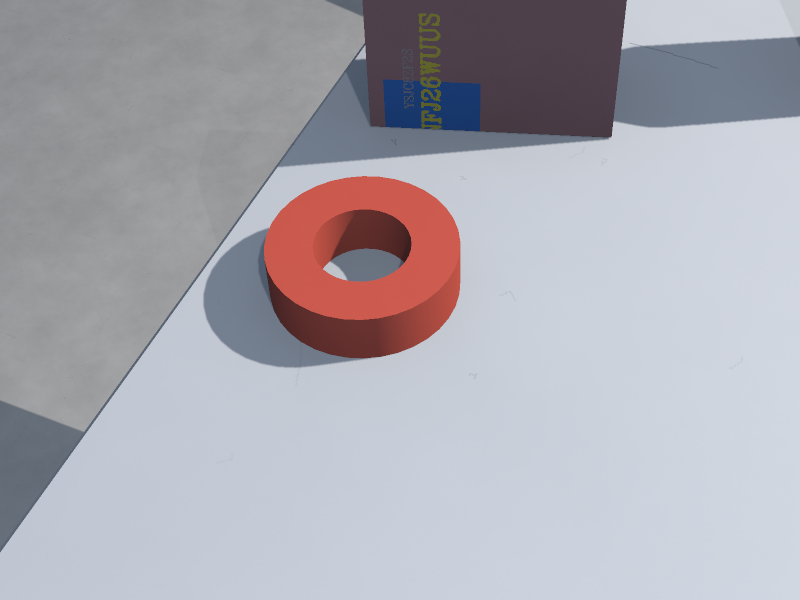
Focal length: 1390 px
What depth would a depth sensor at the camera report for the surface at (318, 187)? 46.6 centimetres.
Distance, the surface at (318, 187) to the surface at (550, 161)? 8.8 centimetres.
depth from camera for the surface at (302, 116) 187.0 centimetres.
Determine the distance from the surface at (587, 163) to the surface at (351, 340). 12.0 centimetres.
